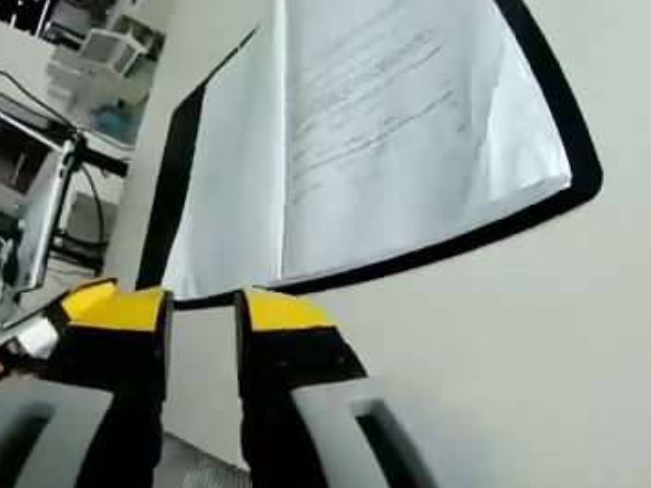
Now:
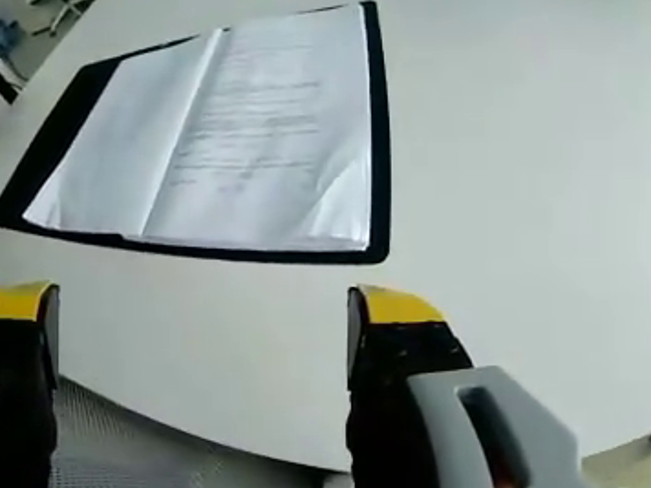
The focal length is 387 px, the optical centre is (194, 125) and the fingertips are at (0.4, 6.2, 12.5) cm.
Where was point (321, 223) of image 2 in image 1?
[500, 173]
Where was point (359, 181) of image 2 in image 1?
[523, 88]
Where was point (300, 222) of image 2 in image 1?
[472, 183]
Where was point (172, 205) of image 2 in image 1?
[306, 226]
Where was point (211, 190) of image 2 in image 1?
[343, 189]
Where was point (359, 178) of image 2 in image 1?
[521, 82]
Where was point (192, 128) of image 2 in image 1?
[297, 122]
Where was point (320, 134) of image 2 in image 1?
[445, 49]
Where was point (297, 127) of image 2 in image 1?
[412, 56]
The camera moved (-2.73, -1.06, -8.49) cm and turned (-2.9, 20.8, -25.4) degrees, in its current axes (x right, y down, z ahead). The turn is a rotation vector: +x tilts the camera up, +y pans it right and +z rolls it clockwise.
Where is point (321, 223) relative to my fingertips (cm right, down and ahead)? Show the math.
In image 1: (500, 173)
Lens distortion: too large to triangulate
Depth by eye ≈ 25.1 cm
Right of the camera ≈ 8.8 cm
Down from the camera ≈ 6.8 cm
Offset = (right, down, depth) − fingertips = (8.8, 6.8, 25.1) − (0.4, 6.2, 12.5) = (8.4, 0.6, 12.6) cm
Between the fingers? no
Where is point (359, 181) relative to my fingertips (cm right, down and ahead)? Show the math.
In image 1: (523, 88)
Lens distortion: too large to triangulate
Depth by eye ≈ 26.0 cm
Right of the camera ≈ 11.9 cm
Down from the camera ≈ 4.1 cm
Offset = (right, down, depth) − fingertips = (11.9, 4.1, 26.0) − (0.4, 6.2, 12.5) = (11.5, -2.1, 13.5) cm
Between the fingers? no
